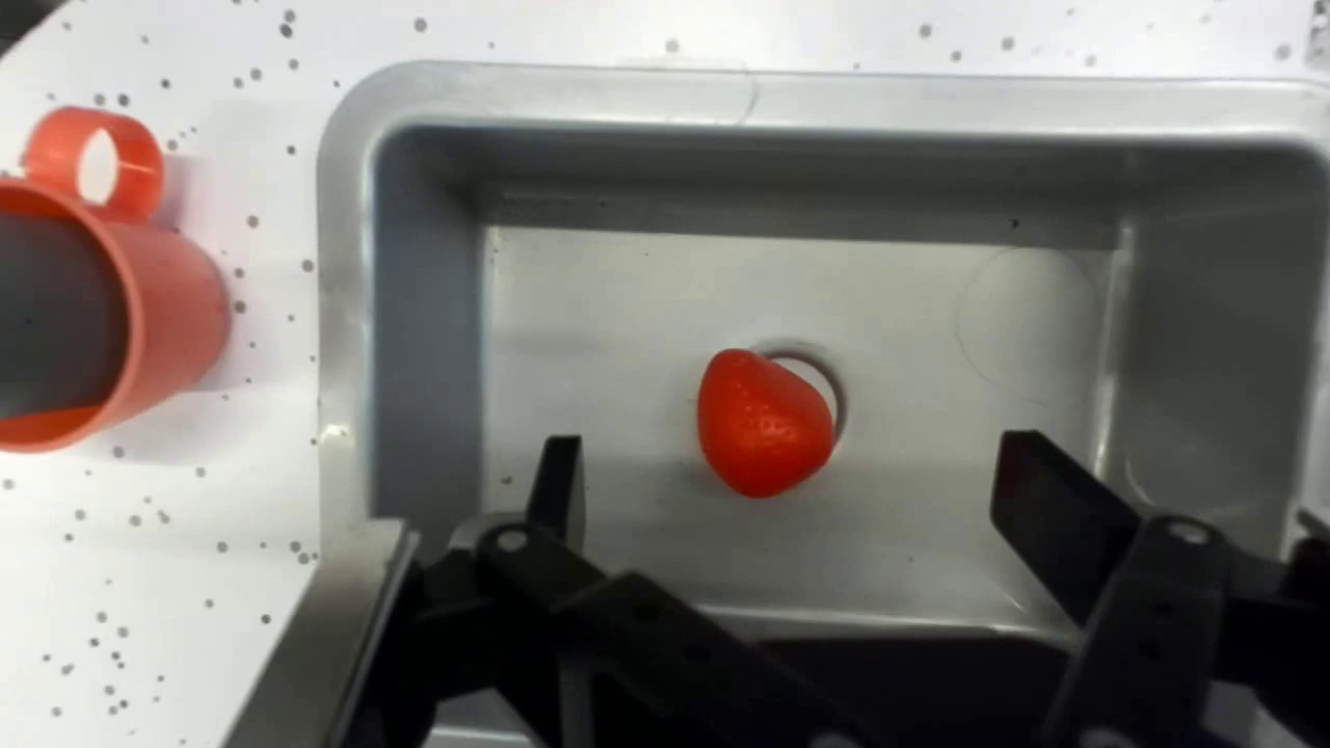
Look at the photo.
How far is the strawberry-shaped red toy near (761,427) to the metal sink near (344,292)? Roughly is fine. Write numbers in words. -> Twelve centimetres
Does the strawberry-shaped red toy near (761,427) fit in 3 centimetres of space side to side? -> No
